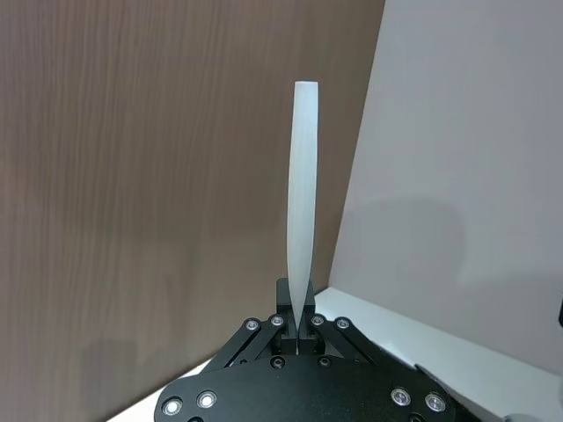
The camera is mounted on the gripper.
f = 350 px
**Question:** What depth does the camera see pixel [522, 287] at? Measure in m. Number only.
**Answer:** 0.559

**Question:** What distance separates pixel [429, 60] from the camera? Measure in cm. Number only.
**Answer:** 61.5

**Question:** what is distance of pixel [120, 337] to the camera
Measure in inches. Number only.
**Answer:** 13.6

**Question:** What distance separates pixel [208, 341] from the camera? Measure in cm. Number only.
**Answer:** 48.1

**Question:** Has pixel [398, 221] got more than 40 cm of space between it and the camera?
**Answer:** yep

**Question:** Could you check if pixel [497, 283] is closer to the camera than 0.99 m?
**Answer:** yep

